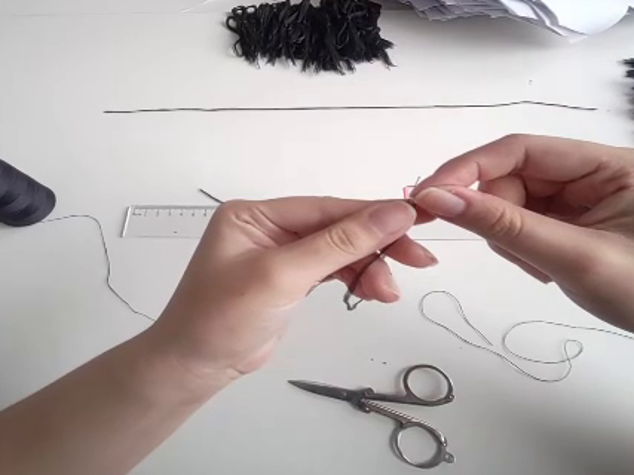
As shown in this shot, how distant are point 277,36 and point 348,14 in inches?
3.06

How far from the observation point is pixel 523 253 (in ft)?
0.563

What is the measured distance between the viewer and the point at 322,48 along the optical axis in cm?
43.2

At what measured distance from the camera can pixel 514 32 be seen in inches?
18.73

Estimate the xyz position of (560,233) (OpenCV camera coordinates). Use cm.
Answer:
(7.7, -0.4, 16.7)

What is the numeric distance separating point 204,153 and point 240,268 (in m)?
0.266

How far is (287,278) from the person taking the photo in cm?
17.5

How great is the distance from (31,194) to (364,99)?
1.032 ft

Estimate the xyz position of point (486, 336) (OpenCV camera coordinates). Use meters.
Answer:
(0.111, 0.084, 0.364)

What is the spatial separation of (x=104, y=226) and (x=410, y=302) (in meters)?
0.253

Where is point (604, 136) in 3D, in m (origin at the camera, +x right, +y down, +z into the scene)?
(0.250, -0.120, 0.432)

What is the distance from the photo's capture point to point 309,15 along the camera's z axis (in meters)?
0.450

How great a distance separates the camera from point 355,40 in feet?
1.413

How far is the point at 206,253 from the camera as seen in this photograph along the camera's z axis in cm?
19.5

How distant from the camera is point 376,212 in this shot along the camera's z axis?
0.182 m

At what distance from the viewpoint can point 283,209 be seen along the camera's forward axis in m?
0.197
